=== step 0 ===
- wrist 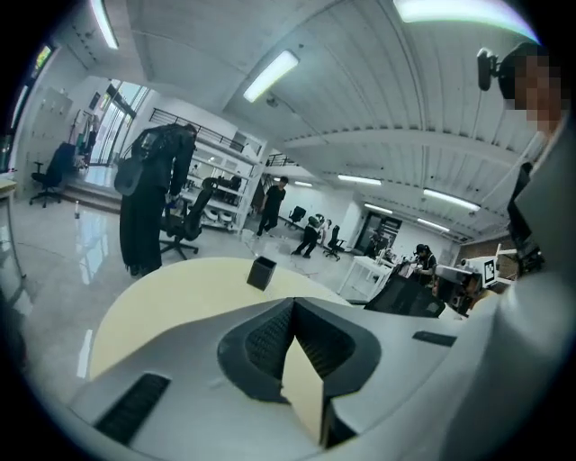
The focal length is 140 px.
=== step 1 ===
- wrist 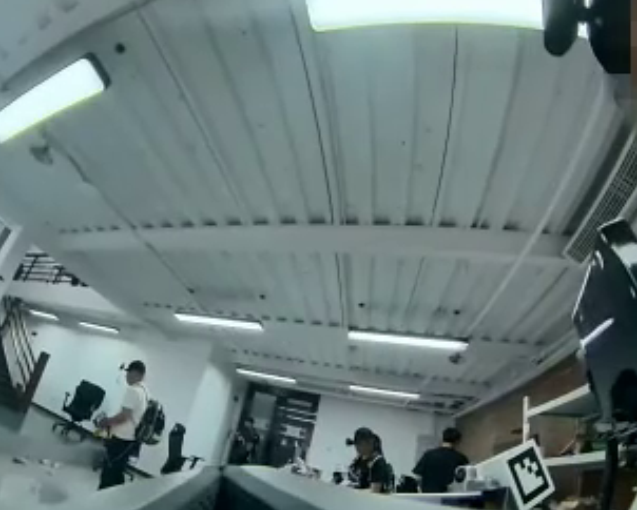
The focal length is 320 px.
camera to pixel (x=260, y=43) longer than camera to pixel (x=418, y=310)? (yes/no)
No.

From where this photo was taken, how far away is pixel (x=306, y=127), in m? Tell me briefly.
About 1.90 m.

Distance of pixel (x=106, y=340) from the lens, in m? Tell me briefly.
Pixel (x=106, y=340) sits about 4.51 m away.

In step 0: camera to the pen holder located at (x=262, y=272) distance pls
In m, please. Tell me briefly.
I'd say 0.55 m.

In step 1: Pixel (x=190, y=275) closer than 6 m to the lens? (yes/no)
Yes.

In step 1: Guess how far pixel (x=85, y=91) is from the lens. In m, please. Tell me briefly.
About 1.25 m from the camera.

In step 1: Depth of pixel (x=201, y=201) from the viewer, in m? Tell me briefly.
I'd say 2.51 m.

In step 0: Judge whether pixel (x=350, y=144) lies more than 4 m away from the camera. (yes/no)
No.

